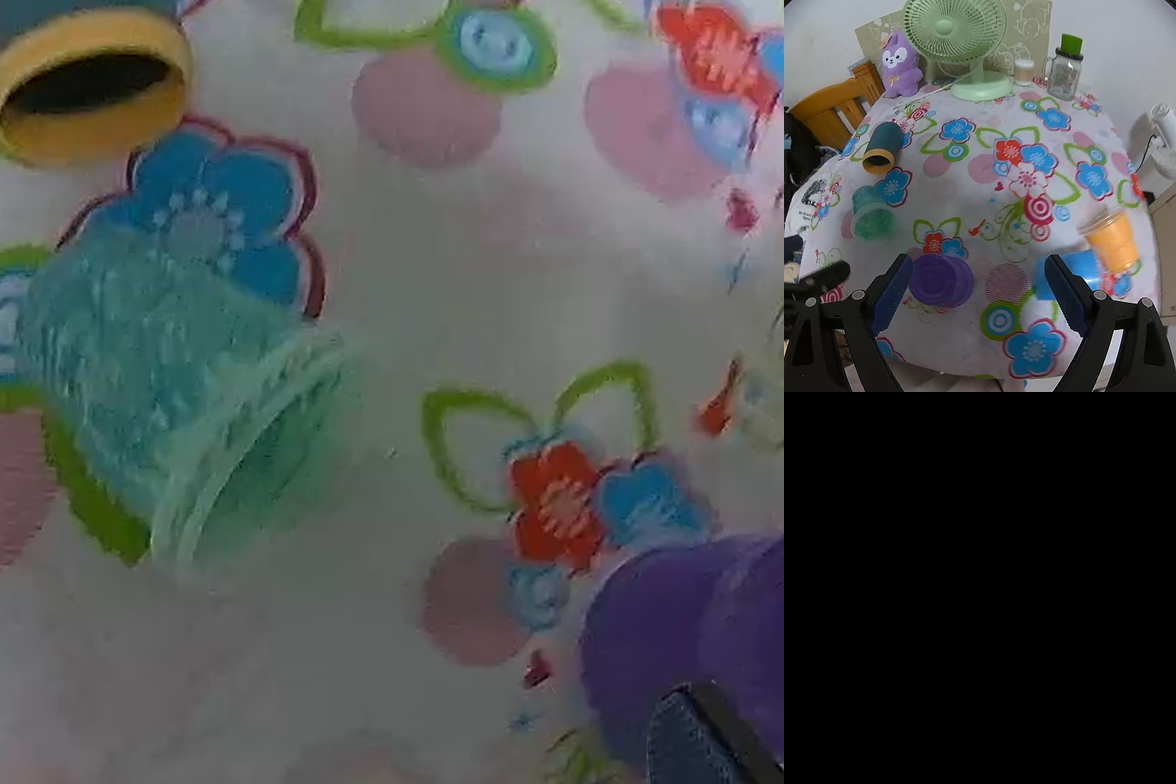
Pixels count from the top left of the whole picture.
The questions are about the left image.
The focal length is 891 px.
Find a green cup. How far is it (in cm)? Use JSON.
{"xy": [185, 406], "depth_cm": 19.5}
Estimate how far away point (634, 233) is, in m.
0.289
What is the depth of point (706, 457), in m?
0.265
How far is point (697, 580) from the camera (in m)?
0.187
